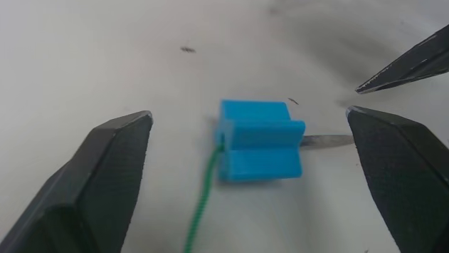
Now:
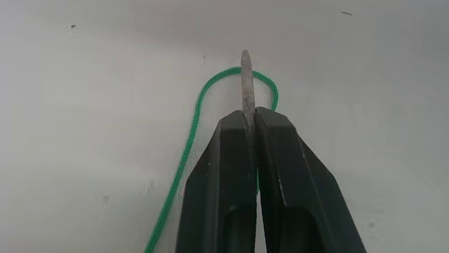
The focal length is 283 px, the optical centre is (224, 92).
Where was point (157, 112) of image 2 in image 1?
[51, 151]
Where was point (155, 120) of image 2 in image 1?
[44, 160]
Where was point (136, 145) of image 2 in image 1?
[7, 185]
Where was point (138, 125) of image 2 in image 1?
[21, 160]
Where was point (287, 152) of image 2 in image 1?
on the gripper
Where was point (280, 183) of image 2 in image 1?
on the gripper
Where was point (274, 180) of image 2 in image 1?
on the gripper
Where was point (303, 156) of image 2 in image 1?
on the gripper
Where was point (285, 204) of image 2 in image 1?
on the gripper
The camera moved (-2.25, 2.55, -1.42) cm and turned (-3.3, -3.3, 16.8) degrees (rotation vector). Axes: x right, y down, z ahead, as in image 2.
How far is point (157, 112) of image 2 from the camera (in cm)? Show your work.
In image 1: (51, 151)
Lens distortion: small
Without the rotation = (51, 151) rotated by (3.3, 3.3, -16.8) degrees = (95, 176)
Parallax in y = 176 - 112 = 64 px
Pixels from centre = 176 - 92 = 84 px
Depth = (focal length * move down - pixels from centre * move ahead) / parallax = (283 * 2.55 - 84 * (-1.42)) / 64 = (721.65 - (-119.28)) / 64 = 840.93 / 64 = 13.1 cm
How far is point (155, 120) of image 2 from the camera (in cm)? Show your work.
In image 1: (44, 160)
Lens distortion: small
Without the rotation = (44, 160) rotated by (3.3, 3.3, -16.8) degrees = (92, 186)
Parallax in y = 186 - 120 = 66 px
Pixels from centre = 186 - 92 = 94 px
Depth = (focal length * move down - pixels from centre * move ahead) / parallax = (283 * 2.55 - 94 * (-1.42)) / 66 = (721.65 - (-133.48)) / 66 = 855.13 / 66 = 13.0 cm
